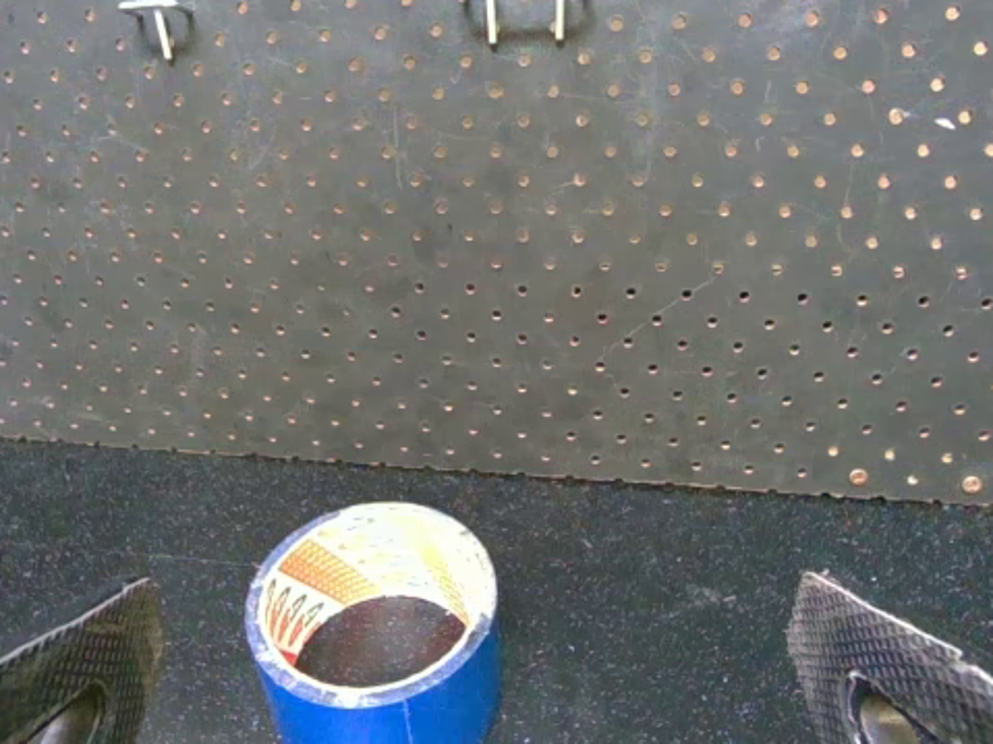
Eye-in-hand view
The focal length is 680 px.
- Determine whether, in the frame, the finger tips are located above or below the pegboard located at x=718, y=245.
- The finger tips appear below the pegboard located at x=718, y=245 in the frame.
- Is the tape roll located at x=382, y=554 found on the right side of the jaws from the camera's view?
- no
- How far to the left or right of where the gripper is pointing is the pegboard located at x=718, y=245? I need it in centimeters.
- 10.2 cm to the right, roughly.
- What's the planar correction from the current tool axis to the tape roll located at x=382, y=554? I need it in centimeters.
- Move 4.2 cm to the left and 12.3 cm down.
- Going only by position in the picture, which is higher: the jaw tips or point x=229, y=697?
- In the picture, the jaw tips appear higher than point x=229, y=697.
